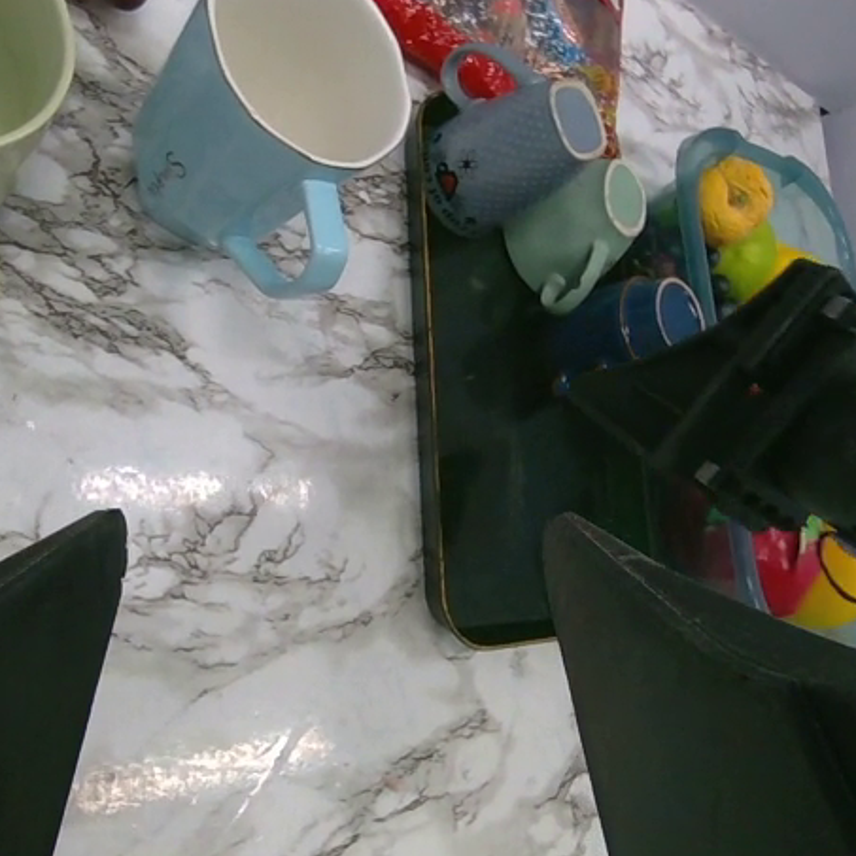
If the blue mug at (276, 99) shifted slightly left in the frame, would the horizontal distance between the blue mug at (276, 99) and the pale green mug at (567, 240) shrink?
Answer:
no
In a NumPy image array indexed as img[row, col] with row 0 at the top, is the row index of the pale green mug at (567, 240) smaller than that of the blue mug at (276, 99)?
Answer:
no
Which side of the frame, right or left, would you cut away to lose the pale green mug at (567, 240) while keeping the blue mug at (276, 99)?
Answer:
right
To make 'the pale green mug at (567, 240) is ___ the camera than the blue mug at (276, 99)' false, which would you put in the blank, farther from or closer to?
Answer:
closer to
